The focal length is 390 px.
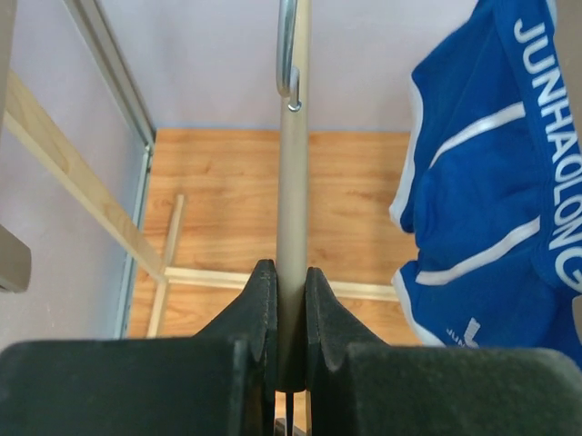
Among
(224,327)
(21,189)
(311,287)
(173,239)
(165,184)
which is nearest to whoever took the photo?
(224,327)

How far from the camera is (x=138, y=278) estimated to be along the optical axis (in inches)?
23.62

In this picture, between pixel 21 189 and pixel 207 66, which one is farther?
pixel 207 66

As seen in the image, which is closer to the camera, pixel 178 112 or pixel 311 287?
pixel 311 287

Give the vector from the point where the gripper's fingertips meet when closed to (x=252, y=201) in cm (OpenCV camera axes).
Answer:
(-6.6, -4.8, 51.2)

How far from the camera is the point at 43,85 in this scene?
432 millimetres

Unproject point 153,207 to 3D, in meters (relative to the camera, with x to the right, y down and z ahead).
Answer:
(-0.226, -0.017, 0.649)

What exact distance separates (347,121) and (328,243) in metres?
0.230

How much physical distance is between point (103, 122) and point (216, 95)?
0.585 feet

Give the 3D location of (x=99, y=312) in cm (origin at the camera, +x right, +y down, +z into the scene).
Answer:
(-26.1, 13.0, 53.7)

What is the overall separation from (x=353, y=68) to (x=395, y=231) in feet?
0.873

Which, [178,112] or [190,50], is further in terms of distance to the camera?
[178,112]

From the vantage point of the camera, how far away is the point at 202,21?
0.519 meters

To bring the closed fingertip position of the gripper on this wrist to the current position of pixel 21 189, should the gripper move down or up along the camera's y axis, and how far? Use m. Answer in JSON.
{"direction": "up", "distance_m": 0.048}

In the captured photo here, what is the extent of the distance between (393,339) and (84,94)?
0.546m

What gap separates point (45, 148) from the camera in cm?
26.8

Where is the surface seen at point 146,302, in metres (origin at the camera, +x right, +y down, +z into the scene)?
(-0.214, 0.126, 0.583)

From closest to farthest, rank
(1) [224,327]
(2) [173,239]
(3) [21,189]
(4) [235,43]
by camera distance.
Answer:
(1) [224,327] → (3) [21,189] → (4) [235,43] → (2) [173,239]

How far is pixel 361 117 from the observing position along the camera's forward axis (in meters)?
0.698

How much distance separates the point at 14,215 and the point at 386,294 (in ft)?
1.566

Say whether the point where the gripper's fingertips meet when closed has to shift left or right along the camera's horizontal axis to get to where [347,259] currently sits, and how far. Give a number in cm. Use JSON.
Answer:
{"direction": "right", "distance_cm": 8.9}

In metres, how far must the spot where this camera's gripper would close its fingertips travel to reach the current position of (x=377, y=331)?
0.472

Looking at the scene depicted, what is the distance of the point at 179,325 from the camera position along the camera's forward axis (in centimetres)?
57.1

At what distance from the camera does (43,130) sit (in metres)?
0.265

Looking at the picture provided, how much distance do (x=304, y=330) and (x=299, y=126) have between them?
0.066 metres

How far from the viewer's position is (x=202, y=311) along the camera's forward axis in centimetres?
58.2

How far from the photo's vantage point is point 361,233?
2.114 ft
